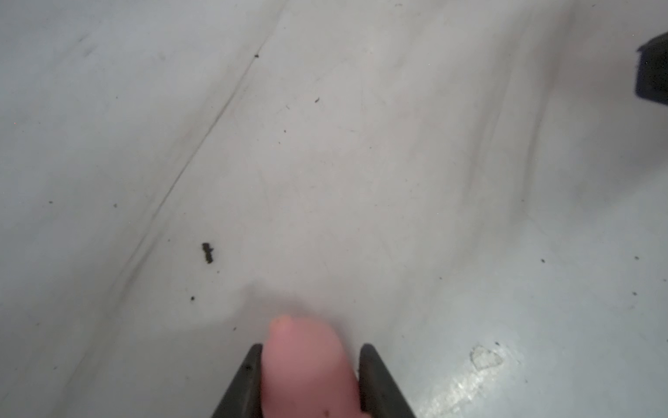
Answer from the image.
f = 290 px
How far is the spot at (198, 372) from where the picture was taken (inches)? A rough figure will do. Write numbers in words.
four inches
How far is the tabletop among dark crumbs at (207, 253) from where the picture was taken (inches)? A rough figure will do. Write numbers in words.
four inches
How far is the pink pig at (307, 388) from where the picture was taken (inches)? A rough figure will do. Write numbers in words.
three inches
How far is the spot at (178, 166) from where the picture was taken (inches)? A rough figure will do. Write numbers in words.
five inches
